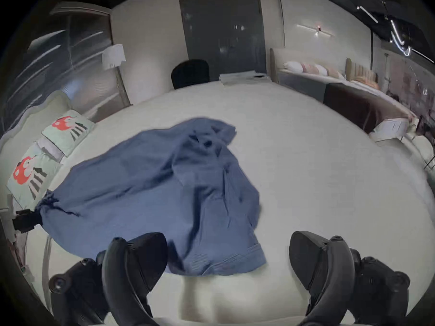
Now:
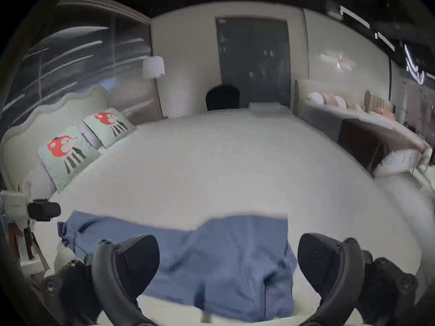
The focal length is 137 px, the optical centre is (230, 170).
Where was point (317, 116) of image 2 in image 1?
[297, 84]
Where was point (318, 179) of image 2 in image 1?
[325, 160]
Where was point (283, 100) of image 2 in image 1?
[258, 67]
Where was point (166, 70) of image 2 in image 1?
[126, 56]
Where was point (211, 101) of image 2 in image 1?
[177, 77]
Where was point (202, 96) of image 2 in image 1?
[168, 75]
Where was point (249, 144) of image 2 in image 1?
[214, 117]
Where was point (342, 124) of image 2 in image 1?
[326, 90]
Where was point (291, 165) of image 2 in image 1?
[279, 141]
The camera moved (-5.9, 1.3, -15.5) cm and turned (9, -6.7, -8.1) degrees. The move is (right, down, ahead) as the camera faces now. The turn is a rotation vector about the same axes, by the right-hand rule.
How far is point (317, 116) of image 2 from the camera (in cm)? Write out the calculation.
Match in image 1: (297, 84)
Lens distortion: too large to triangulate
Depth by eye ≈ 181.4 cm
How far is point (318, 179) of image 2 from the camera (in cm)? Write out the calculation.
Match in image 1: (325, 160)
Lens distortion: too large to triangulate
Depth by eye ≈ 33.9 cm
